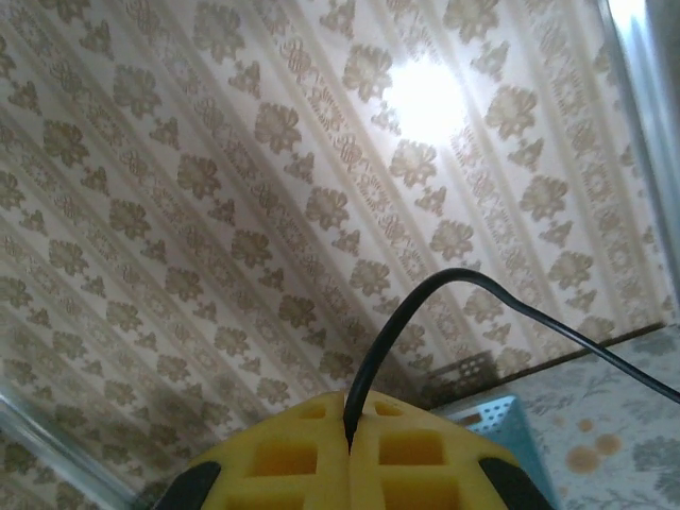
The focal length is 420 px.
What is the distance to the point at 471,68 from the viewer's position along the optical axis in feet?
1.706

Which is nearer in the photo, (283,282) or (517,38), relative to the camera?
(517,38)

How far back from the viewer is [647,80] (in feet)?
1.568

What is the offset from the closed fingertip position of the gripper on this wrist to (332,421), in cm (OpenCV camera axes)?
(-0.3, -0.4, -1.6)

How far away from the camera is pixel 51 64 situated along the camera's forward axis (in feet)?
1.796

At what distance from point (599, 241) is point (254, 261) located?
0.530 meters

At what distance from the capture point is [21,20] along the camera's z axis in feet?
1.727

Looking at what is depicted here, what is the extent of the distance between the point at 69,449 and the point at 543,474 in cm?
93.1

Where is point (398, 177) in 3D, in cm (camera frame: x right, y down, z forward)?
(7.9, -10.9, 59.1)

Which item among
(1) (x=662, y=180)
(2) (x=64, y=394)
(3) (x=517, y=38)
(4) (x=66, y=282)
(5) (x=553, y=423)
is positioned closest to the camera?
(3) (x=517, y=38)

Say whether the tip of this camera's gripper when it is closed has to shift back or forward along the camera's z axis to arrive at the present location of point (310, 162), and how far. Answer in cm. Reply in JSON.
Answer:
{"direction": "forward", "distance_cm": 49.5}

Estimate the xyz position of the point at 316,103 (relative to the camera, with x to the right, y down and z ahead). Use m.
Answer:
(-0.036, -0.201, 0.551)

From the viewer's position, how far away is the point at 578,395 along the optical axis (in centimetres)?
63.9

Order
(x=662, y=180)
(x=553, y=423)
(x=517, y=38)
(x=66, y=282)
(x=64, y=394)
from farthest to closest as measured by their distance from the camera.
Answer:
1. (x=64, y=394)
2. (x=66, y=282)
3. (x=553, y=423)
4. (x=662, y=180)
5. (x=517, y=38)

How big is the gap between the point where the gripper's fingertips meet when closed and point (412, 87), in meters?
0.516

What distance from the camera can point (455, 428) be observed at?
7.2cm

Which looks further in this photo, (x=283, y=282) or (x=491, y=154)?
(x=283, y=282)

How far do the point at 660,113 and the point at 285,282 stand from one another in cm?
55.5

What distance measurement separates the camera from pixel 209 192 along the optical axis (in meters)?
0.617

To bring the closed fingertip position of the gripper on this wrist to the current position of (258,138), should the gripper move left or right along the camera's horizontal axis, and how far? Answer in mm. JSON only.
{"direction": "left", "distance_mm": 119}

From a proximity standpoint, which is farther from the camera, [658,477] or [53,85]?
[53,85]

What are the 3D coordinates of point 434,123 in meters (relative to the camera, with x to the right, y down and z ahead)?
(0.122, -0.175, 0.554)

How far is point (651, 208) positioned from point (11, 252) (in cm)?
100.0

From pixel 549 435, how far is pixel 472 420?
0.369 ft

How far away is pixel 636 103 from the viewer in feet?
1.622

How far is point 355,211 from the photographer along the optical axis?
0.618 m

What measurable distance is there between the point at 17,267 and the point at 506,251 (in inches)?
31.68
